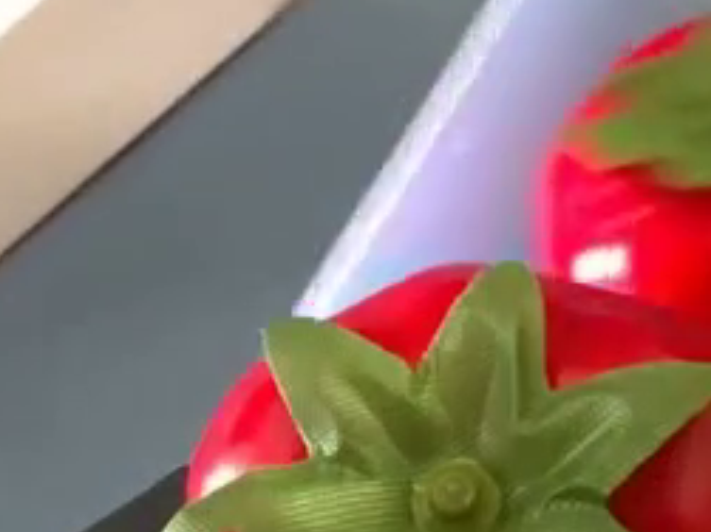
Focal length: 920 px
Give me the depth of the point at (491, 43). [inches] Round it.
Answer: 9 in
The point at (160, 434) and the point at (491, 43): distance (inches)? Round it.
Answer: 5 in
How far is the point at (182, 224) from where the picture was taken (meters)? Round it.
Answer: 0.26 m
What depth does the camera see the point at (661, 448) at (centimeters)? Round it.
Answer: 7 cm
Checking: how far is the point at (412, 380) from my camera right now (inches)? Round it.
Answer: 3 in
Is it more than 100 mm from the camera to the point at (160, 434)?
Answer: yes
